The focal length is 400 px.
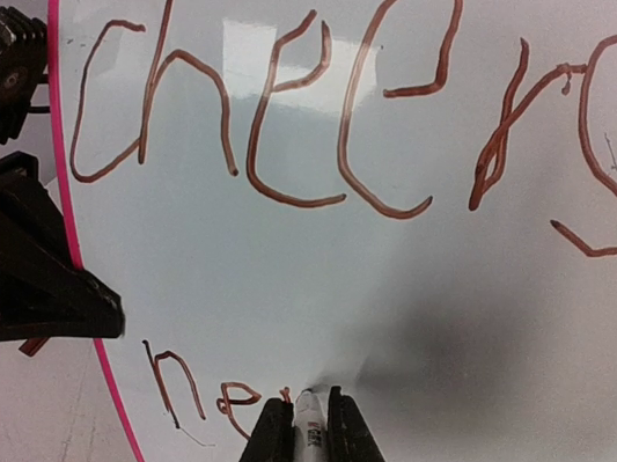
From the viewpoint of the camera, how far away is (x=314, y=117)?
0.106 metres

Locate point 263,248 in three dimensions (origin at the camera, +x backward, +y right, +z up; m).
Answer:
(-0.124, -0.014, -0.005)

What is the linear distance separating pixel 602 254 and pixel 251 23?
0.123 m

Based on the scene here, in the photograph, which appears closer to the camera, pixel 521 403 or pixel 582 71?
pixel 582 71

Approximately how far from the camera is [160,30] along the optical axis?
10.6cm

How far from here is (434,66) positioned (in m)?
0.093

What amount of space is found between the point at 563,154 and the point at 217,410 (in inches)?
6.41

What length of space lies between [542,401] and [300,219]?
0.364 ft

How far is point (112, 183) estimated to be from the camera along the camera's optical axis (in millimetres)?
130

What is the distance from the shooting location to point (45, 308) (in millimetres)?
151

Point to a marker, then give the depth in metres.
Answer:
(309, 433), 0.080 metres

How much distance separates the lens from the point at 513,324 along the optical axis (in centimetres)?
11.3

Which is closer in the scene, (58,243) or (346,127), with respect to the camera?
(346,127)

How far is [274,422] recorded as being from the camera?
7.8 centimetres

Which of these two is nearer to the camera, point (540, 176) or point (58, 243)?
point (540, 176)

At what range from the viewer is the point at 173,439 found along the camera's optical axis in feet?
0.594

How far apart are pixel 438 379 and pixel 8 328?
18.3 cm

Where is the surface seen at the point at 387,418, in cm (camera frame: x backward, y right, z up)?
(-14.0, 3.0, -7.2)
